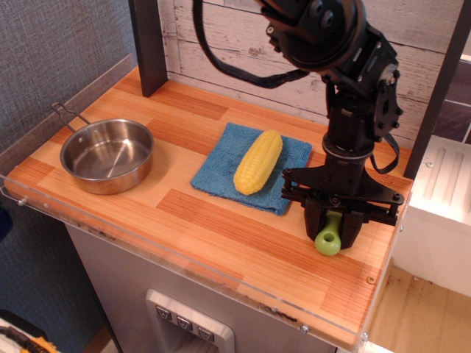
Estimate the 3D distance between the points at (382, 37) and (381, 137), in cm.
8.8
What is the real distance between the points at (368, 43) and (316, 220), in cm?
17.4
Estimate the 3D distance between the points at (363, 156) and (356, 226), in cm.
7.5
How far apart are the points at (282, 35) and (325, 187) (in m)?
0.151
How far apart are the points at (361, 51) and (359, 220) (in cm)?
16.0
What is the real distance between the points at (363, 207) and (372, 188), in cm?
1.8
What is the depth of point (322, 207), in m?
0.400
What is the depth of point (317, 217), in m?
0.397
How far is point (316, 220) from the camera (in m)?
0.401
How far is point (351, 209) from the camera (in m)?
0.385
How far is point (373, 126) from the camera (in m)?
0.320
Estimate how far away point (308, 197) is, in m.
0.392
